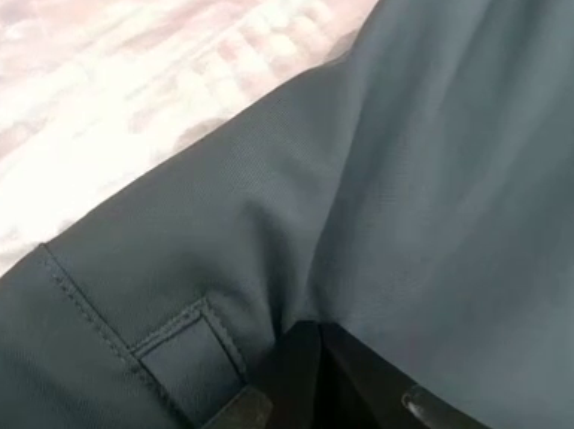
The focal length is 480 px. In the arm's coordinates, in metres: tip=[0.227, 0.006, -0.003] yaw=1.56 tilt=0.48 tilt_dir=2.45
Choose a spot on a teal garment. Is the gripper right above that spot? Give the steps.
Teal garment: at (468, 197)
Going straight down, the gripper lands at: (312, 347)
Error right in the picture ≈ 0.043 m
Error up in the picture ≈ 0.036 m
Picture right, in the arm's axes = (cos(yaw), sin(yaw)) = (cos(1.56), sin(1.56)) = (0.011, 1.000)
Picture up, in the arm's axes = (-sin(yaw), cos(yaw)) = (-1.000, 0.011)
Move = error right * picture right + error up * picture up = 0.043 * (0.011, 1.000) + 0.036 * (-1.000, 0.011) = (-0.036, 0.043) m
New position = tip + move = (0.227, 0.006) + (-0.036, 0.043) = (0.191, 0.049) m
Length of the move = sqrt((-0.036)^2 + 0.043^2) = 0.056 m
Lined up (within 0.02 m)? 0.056 >= 0.02, so no
